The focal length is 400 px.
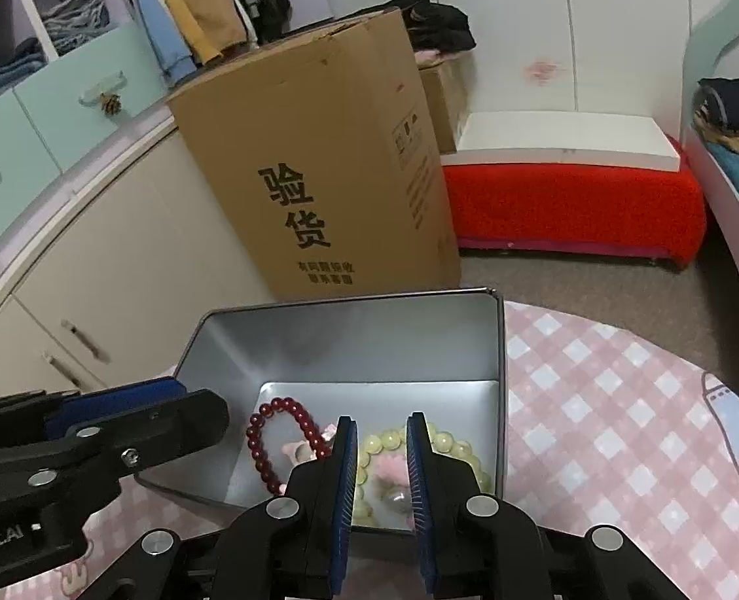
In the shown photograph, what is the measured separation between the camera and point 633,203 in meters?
0.91

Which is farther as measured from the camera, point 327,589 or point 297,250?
point 297,250

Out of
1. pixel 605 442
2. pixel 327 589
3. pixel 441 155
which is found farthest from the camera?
pixel 441 155

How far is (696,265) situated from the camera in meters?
1.01

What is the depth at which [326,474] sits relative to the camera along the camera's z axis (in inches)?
3.52

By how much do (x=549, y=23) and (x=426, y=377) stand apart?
1257 mm

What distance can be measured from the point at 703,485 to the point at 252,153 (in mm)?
841

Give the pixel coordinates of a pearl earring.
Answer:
(398,493)

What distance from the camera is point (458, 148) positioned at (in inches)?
42.05

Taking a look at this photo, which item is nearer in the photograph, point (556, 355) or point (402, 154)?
point (556, 355)

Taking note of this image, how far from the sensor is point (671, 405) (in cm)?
15.2

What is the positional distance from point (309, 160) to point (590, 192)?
735 mm

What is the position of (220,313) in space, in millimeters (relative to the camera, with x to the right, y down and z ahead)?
(-74, 6, 191)

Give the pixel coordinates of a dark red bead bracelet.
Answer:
[285, 416]

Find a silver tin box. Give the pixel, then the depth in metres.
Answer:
(343, 343), 0.193 metres

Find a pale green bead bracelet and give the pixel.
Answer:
(450,449)

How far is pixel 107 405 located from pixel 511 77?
1366 mm

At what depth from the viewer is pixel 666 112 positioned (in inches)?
37.65

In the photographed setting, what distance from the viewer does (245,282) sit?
3.424 ft

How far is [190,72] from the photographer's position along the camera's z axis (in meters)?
0.80

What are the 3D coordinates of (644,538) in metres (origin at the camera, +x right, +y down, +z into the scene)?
(0.115, 0.097, 0.118)
